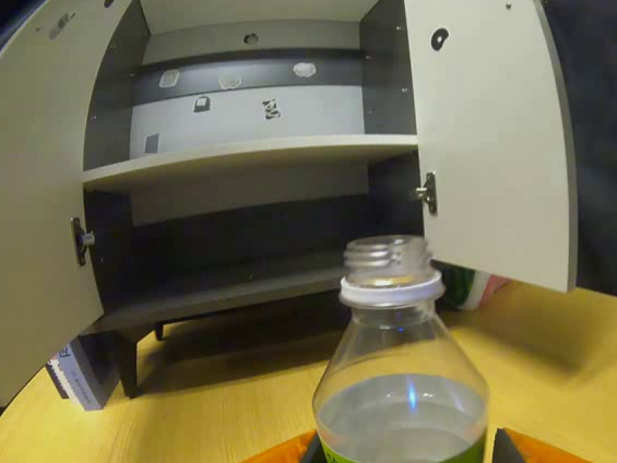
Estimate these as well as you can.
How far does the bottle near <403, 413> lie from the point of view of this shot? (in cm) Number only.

8.5

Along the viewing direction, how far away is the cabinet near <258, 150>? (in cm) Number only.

41.4

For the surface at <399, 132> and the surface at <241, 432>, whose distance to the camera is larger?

surface at <399, 132>

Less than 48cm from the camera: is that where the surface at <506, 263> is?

yes

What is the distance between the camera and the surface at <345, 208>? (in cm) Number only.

70.7

